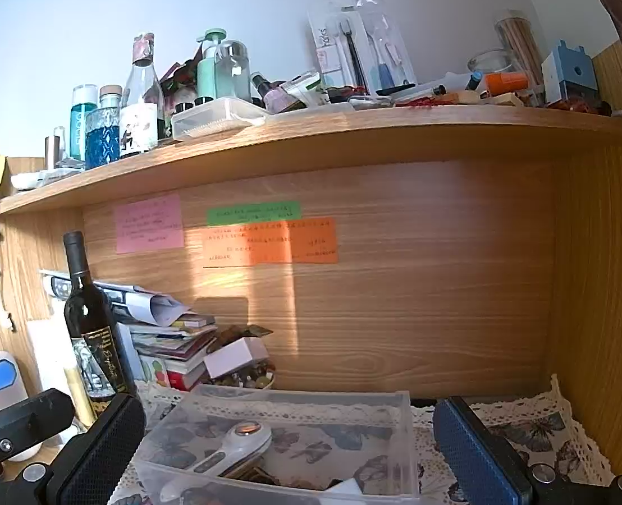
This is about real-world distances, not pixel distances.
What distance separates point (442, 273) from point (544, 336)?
0.187 meters

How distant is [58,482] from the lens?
0.051 meters

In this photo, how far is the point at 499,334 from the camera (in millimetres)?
428

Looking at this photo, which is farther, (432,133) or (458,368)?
(458,368)

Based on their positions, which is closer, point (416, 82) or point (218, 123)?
point (218, 123)

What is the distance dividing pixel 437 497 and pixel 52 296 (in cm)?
60.8

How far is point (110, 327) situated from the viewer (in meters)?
0.380

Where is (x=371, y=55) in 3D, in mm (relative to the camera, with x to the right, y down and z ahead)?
(79, -253, 386)

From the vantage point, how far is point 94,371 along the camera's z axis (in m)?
0.354

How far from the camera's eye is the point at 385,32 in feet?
1.250

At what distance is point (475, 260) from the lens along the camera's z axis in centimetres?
42.8

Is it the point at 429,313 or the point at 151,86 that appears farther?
the point at 429,313

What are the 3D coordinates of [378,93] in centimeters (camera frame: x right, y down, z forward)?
(8.2, -19.4, 38.3)

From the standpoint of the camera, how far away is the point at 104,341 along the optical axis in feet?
1.197

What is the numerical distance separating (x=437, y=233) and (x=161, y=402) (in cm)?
44.5

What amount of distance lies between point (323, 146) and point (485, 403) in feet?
1.217

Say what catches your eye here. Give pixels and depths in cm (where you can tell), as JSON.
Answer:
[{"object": "clear plastic bin", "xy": [385, 459]}, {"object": "dark wine bottle", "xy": [91, 324], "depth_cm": 35.7}]

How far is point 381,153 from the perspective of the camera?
35.6cm
